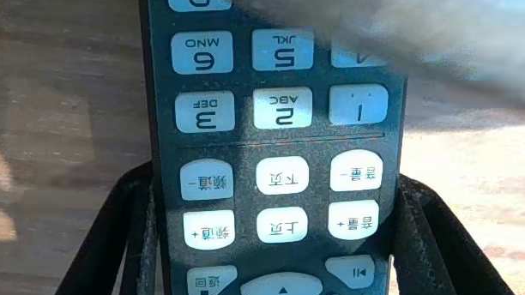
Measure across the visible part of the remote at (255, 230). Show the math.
Physical size ≈ 5.0 cm
Endpoints: (162, 238), (391, 220)
Size in the image = sqrt((391 - 162)^2 + (238 - 220)^2) = 230 px
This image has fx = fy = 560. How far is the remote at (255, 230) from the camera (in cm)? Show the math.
Distance from the camera = focal length * physical size / size in the image = 560 * 5.0 / 230 = 12.2 cm
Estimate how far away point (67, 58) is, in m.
0.130
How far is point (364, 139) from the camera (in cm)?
11.7
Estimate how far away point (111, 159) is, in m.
0.139
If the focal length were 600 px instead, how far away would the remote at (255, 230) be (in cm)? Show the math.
Distance from the camera = focal length * physical size / size in the image = 600 * 5.0 / 230 = 13.0 cm
